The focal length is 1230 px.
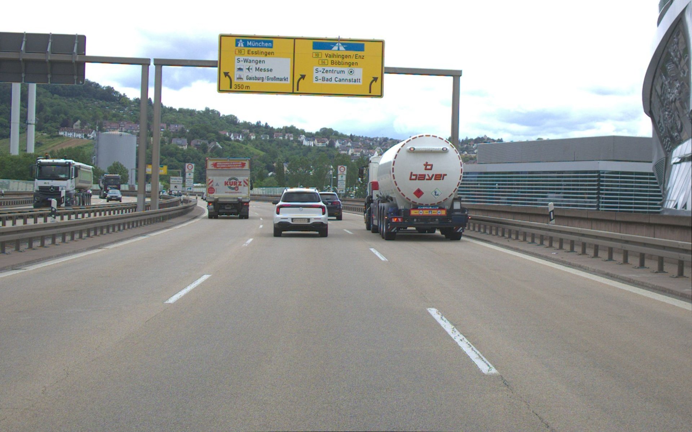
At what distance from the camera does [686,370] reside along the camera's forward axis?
1093 cm

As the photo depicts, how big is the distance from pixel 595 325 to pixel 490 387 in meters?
5.10

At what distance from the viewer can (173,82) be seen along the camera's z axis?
59555mm

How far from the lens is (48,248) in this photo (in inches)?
1176

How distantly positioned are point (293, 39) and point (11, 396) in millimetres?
51213

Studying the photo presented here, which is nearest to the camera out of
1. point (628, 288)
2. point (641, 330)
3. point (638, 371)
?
point (638, 371)

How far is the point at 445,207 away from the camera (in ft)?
124

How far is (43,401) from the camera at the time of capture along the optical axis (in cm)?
901

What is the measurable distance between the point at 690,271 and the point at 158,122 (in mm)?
41298

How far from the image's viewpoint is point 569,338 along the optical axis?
13281 mm

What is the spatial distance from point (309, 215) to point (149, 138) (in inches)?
803

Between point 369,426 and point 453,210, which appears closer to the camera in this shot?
point 369,426

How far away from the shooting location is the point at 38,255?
27315mm

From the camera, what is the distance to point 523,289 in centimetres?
1974

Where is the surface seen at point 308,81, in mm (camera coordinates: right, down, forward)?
(-1691, -6238, 59606)

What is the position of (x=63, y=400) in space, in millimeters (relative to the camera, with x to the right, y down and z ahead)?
(-2075, 1393, 9149)

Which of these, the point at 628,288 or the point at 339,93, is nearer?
the point at 628,288

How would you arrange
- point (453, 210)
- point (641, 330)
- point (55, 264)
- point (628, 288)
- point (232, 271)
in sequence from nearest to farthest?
1. point (641, 330)
2. point (628, 288)
3. point (232, 271)
4. point (55, 264)
5. point (453, 210)

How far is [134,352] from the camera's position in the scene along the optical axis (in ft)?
38.9

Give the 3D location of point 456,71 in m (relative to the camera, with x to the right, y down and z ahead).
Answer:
(5.49, -6.78, 60.07)

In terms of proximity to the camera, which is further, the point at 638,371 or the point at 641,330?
the point at 641,330

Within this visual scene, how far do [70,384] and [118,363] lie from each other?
120cm

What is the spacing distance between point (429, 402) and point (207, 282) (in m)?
11.9
